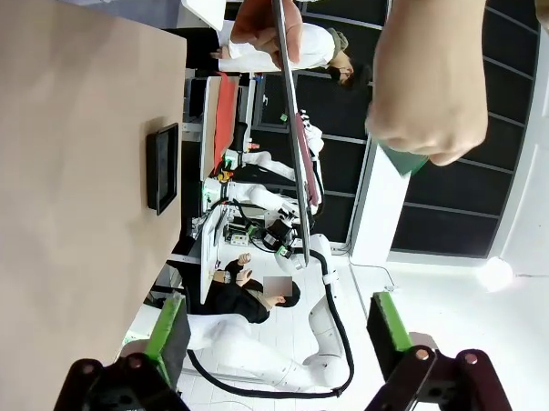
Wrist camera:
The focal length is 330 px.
Operator: Camera-to-point [371, 8] range? Round it.
Robot: 4.0 meters
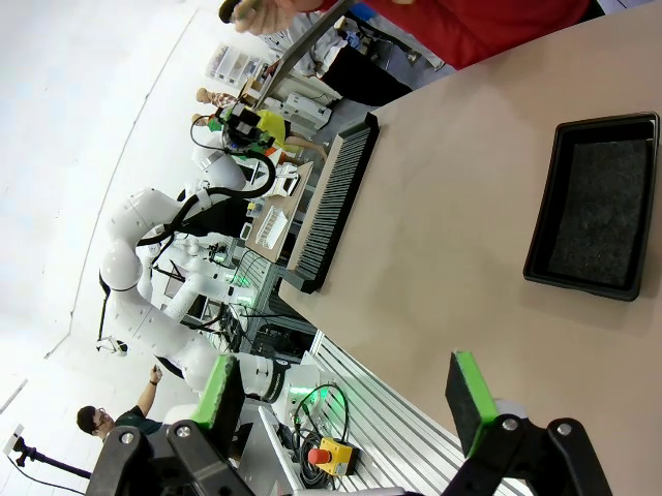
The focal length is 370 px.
Operator: Camera-to-tray at [584, 207] range? Round it.
Robot: 0.3 meters
